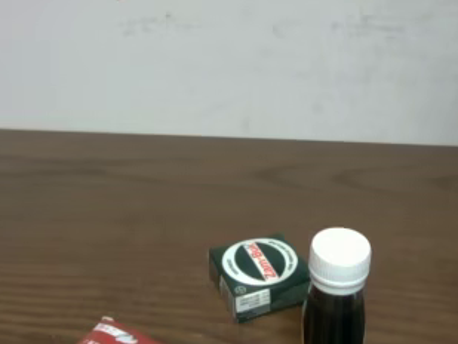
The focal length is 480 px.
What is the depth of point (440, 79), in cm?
57.8
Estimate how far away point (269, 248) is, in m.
0.371
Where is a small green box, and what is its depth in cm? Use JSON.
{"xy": [258, 269], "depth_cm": 35.0}
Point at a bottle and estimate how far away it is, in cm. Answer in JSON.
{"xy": [341, 252], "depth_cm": 22.9}
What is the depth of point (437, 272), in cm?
40.0
